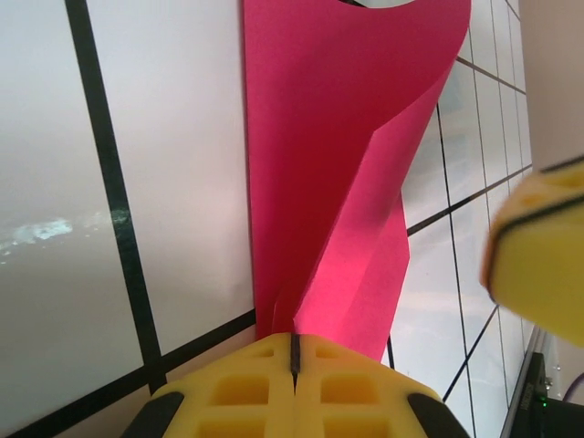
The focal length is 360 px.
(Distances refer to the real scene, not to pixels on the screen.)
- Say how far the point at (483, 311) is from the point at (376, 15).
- 23.4 centimetres.
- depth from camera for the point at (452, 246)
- 22.5 centimetres.
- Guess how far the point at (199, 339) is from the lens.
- 8.4 centimetres.
